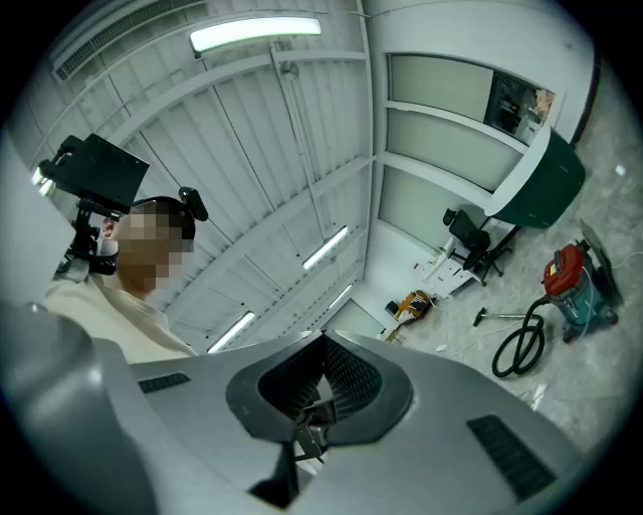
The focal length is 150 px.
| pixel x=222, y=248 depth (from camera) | 178.0 cm |
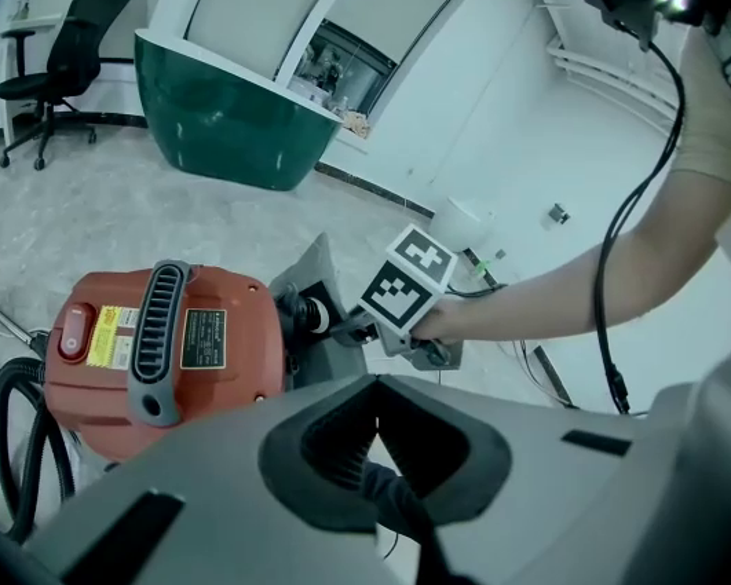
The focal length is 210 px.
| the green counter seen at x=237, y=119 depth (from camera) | 67.5 cm |
